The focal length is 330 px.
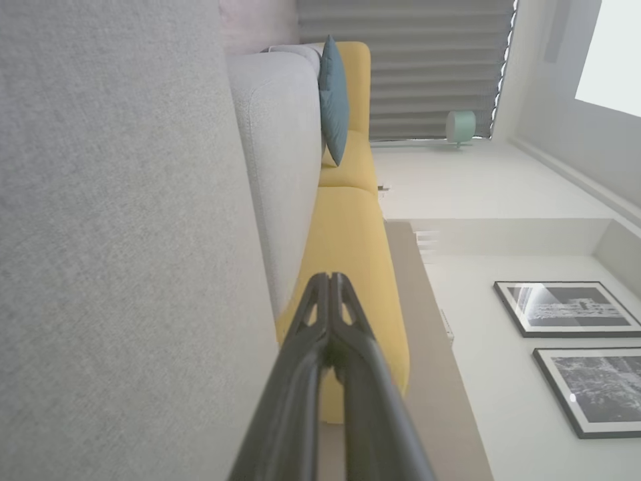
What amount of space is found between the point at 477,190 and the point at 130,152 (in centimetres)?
259.8

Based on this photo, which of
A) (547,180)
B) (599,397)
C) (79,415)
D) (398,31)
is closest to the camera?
(79,415)

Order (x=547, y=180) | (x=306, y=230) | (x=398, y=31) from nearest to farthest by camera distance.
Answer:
(x=306, y=230) → (x=547, y=180) → (x=398, y=31)

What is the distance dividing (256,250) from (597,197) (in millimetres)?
2744

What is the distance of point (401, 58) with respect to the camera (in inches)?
130.95

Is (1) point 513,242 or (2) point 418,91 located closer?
(1) point 513,242

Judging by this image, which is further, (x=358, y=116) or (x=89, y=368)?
(x=358, y=116)

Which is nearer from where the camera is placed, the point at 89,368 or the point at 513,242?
the point at 89,368

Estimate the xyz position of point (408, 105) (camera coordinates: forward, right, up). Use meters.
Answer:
(3.548, 0.948, 1.460)

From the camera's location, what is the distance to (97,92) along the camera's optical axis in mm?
167

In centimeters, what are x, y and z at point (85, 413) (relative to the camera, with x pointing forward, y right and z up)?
(15.5, -11.6, -8.5)

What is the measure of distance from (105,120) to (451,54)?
3.872 meters

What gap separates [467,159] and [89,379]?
340.6cm

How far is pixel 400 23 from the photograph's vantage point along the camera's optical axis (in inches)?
124.93

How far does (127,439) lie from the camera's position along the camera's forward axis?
0.595 feet

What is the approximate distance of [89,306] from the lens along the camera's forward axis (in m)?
0.158

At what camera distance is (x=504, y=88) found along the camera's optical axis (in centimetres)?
339.7

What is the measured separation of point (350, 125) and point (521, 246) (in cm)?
161.8

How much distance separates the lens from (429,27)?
10.418 feet

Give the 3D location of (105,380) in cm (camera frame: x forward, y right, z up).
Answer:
(16.7, -11.3, -7.4)

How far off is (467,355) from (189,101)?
1.578 m

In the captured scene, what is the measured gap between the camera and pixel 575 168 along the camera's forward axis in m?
2.651

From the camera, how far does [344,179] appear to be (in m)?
1.802
